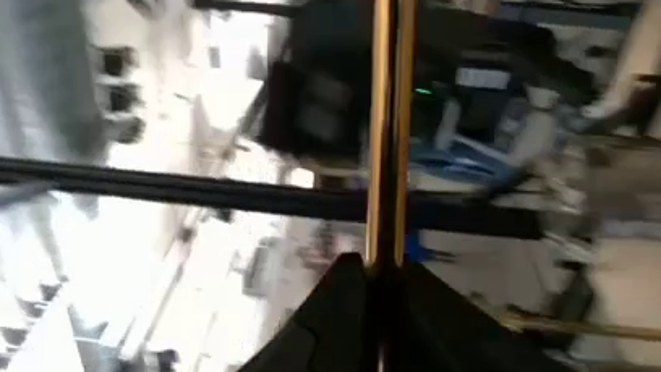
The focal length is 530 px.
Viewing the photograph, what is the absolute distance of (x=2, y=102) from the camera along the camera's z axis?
2.236 meters

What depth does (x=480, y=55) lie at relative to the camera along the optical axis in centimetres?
203.9

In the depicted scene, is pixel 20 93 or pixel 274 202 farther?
pixel 20 93

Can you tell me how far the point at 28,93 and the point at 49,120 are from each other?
0.209 metres

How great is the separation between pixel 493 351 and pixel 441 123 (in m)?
2.299

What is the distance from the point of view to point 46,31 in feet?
8.157

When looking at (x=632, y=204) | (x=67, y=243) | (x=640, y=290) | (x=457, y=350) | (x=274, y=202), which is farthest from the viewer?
(x=67, y=243)

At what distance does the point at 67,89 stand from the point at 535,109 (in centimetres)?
227.7

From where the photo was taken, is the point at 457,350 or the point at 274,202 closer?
the point at 457,350

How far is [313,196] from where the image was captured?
72.8cm

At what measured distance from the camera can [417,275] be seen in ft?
0.305

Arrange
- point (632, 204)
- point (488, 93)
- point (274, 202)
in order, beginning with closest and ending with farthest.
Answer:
point (632, 204), point (274, 202), point (488, 93)

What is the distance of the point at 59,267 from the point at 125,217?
631 mm

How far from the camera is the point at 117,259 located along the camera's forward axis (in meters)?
3.244

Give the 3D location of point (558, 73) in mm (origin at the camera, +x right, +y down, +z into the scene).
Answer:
(905, -447, 2084)

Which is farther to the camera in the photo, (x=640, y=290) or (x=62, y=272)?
(x=62, y=272)

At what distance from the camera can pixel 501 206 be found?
28.00 inches

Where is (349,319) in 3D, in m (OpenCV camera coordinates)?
(0.003, 0.019, 0.075)

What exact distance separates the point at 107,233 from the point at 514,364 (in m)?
3.361

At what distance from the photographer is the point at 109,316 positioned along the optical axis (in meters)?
3.192

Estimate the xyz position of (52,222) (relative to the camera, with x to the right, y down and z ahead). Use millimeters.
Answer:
(-1406, 184, 2650)

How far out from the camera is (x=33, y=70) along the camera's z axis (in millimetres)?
2426

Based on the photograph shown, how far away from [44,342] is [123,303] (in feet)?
2.310
